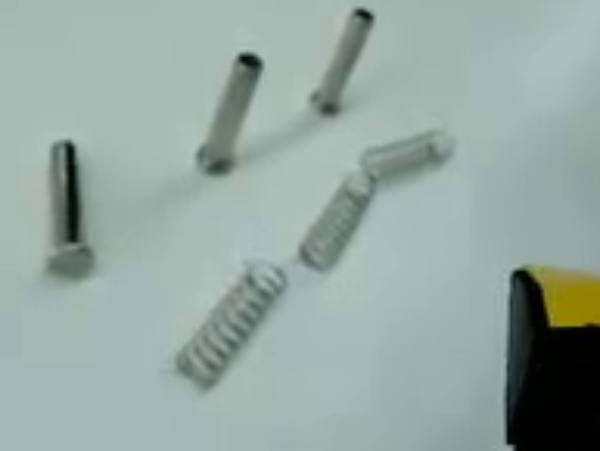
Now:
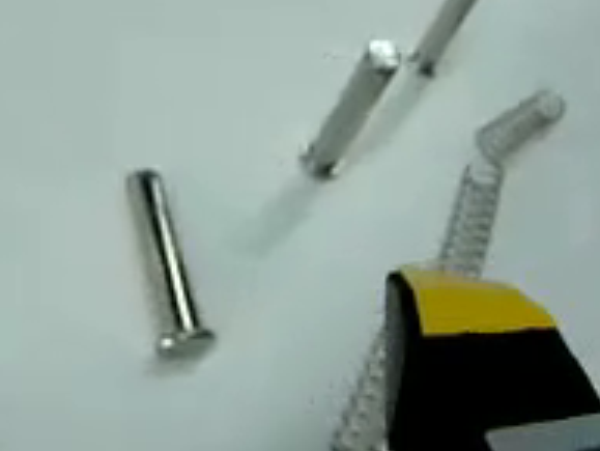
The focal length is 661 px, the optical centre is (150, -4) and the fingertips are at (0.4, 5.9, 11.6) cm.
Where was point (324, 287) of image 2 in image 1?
[194, 252]
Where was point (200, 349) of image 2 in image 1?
[83, 273]
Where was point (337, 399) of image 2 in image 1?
[186, 332]
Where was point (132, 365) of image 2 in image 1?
[27, 276]
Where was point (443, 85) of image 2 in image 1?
[343, 120]
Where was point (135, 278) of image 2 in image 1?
[44, 218]
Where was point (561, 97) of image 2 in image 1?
[454, 137]
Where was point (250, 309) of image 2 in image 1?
[129, 258]
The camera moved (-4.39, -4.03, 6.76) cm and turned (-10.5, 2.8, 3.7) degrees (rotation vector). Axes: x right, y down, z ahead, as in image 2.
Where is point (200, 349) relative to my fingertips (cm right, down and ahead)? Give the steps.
Same point in image 1: (83, 273)
Lens distortion: too large to triangulate
Estimated depth ≈ 16.7 cm
Right of the camera ≈ 1.4 cm
Down from the camera ≈ 10.0 cm
From the fingertips = (right, down, depth) - fingertips = (1.4, 10.0, 16.7) - (0.4, 5.9, 11.6) = (1.0, 4.1, 5.1) cm
If I closed now, would that point be between the fingertips? no
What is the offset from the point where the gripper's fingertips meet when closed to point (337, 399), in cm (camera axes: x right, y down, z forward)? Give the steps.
Same point in image 1: (186, 332)
Lens distortion: too large to triangulate
Estimated depth ≈ 16.0 cm
Right of the camera ≈ 5.4 cm
Down from the camera ≈ 11.7 cm
From the fingertips = (right, down, depth) - fingertips = (5.4, 11.7, 16.0) - (0.4, 5.9, 11.6) = (5.0, 5.8, 4.4) cm
If I closed now, would that point be between the fingertips? no
